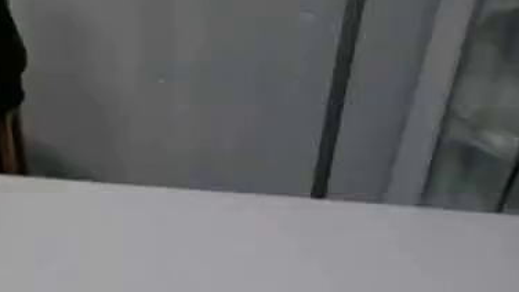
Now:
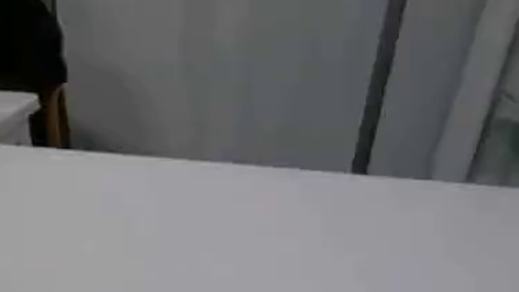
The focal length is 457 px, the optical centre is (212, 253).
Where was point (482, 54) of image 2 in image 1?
[431, 77]
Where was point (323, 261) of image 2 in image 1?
[288, 290]
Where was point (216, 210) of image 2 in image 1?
[175, 238]
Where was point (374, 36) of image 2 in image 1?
[330, 59]
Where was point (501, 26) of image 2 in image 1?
[448, 51]
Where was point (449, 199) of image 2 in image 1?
[410, 221]
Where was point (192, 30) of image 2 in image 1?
[151, 52]
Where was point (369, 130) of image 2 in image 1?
[327, 149]
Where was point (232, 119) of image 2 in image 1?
[193, 139]
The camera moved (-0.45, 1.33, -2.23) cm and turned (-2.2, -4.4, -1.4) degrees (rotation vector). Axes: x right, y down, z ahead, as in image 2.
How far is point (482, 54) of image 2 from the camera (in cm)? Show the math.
Same point in image 1: (431, 77)
Lens distortion: small
Without the rotation = (431, 77) rotated by (2.2, 4.4, 1.4) degrees = (485, 55)
Parallax in x = 485 - 482 = 3 px, too small to triangulate
Depth ≈ 152.6 cm
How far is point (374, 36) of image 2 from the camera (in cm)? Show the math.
Same point in image 1: (330, 59)
Lens distortion: small
Without the rotation = (330, 59) rotated by (2.2, 4.4, 1.4) degrees = (376, 36)
Parallax in x = 376 - 374 = 2 px, too small to triangulate
Depth ≈ 163.6 cm
